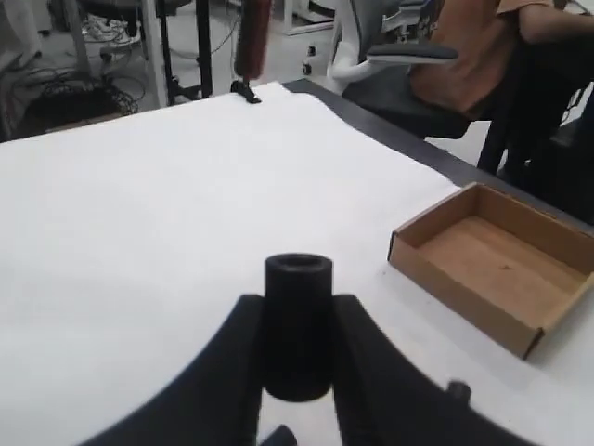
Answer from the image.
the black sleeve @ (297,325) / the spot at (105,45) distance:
348 cm.
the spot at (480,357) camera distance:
38 cm.
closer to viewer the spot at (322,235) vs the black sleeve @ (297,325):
The black sleeve @ (297,325).
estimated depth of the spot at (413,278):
45 cm.
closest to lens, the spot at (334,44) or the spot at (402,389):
The spot at (402,389).
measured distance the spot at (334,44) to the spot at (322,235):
130 cm.
